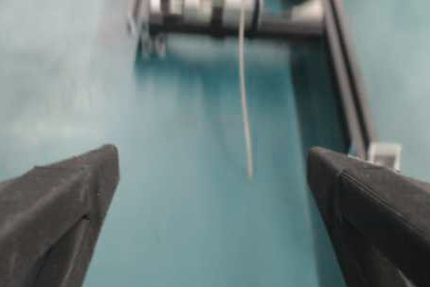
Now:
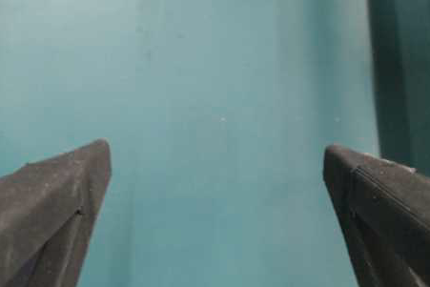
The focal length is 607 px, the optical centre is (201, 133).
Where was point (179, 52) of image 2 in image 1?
[178, 241]
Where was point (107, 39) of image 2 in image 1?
[128, 232]
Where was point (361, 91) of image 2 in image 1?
[305, 267]
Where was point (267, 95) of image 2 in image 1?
[239, 270]
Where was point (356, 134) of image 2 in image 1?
out of view
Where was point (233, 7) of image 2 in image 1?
[215, 211]
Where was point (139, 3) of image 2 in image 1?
[150, 208]
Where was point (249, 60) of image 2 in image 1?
[226, 246]
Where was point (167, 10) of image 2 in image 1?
[169, 213]
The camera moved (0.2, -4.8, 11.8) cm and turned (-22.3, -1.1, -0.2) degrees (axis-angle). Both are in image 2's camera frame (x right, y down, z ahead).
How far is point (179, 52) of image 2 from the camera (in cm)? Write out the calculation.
Match in image 1: (178, 241)
Lens distortion: small
Without the rotation = (178, 241) rotated by (22.3, 1.1, 0.2) degrees = (190, 2)
Shift in y = 2 - 52 = -50 px
Pixels from centre = 2 - 133 = -131 px
Depth = (focal length × move down - pixels from centre × move ahead) / shift = (607 × (-4.8) - (-131) × 11.8) / (-50) = (-2913.6 - (-1545.8)) / (-50) = -1367.8 / (-50) = 27.4 cm
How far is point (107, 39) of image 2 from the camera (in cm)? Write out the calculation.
Match in image 1: (128, 232)
Lens distortion: small
Without the rotation = (128, 232) rotated by (22.3, 1.1, 0.2) degrees = (139, -8)
Shift in y = -8 - 39 = -47 px
Pixels from centre = -8 - 133 = -141 px
Depth = (focal length × move down - pixels from centre × move ahead) / shift = (607 × (-4.8) - (-141) × 11.8) / (-47) = (-2913.6 - (-1663.8)) / (-47) = -1249.8 / (-47) = 26.6 cm
